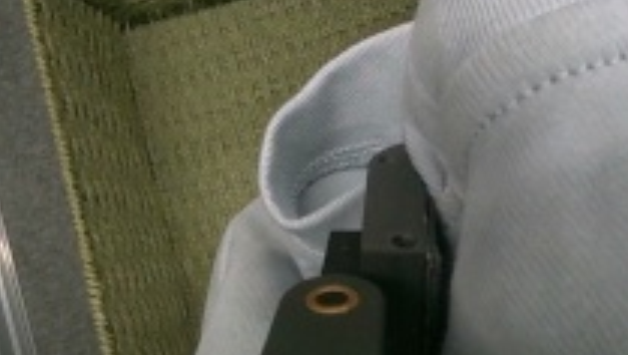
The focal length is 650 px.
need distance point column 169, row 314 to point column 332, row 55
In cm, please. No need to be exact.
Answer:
Around 20cm, point to point.
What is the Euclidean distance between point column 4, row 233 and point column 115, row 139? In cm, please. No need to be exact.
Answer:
Roughly 90cm in a straight line.
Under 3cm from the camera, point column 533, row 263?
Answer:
No.
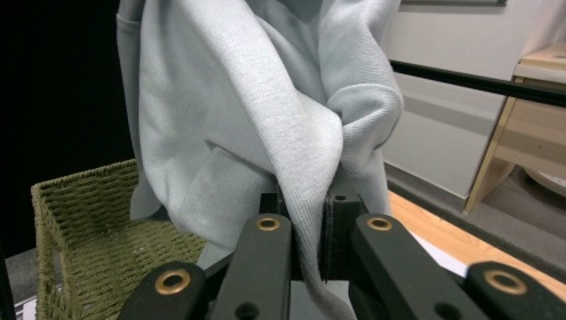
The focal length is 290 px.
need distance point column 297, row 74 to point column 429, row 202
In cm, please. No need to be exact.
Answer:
Around 164cm, point to point.
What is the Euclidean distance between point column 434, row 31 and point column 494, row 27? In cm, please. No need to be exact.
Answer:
Roughly 23cm in a straight line.
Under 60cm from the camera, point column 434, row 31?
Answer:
No.
